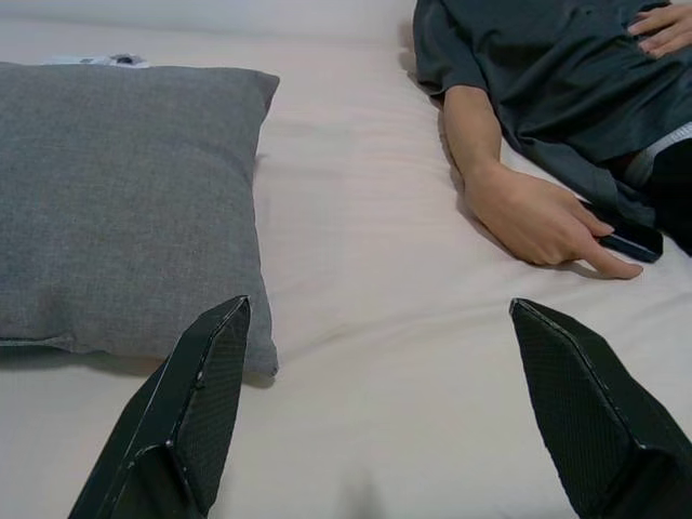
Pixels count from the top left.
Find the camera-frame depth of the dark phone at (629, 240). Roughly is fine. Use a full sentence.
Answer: The dark phone at (629, 240) has a depth from the camera of 44cm.
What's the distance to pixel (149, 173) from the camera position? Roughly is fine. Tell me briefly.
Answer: In this image, the depth of pixel (149, 173) is roughly 28cm.
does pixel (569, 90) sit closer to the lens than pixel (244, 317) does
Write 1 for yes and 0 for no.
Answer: 0
